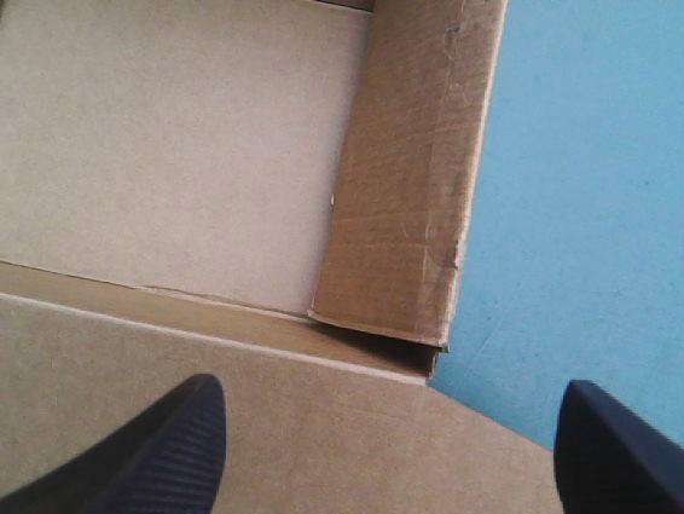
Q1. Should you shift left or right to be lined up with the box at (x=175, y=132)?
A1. Looks like left.

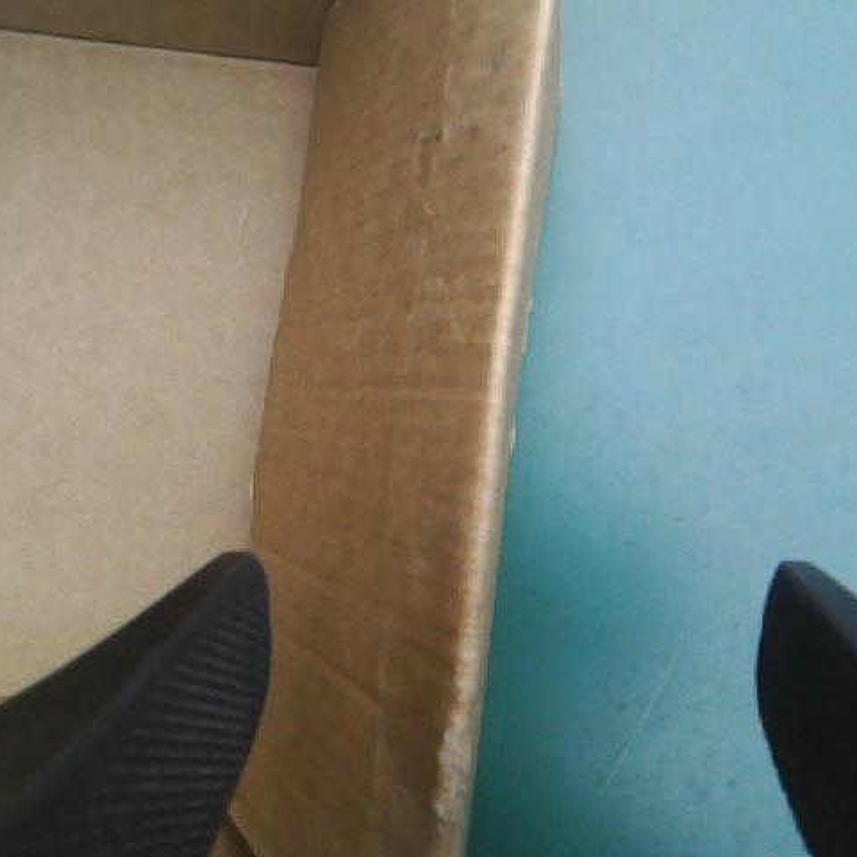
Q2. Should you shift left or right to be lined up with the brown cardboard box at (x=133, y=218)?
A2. Looks like left.

